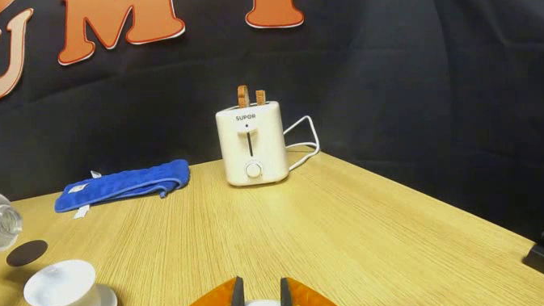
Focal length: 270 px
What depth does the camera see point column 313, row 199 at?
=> approx. 0.418 m
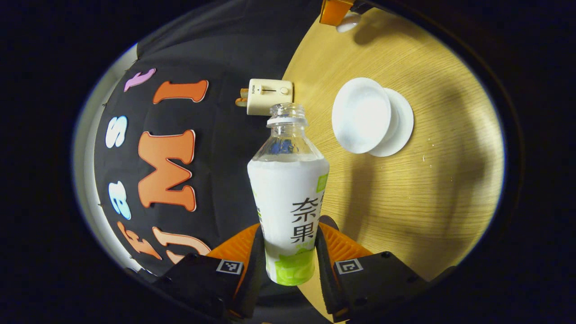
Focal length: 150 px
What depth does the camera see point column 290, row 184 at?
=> approx. 0.081 m
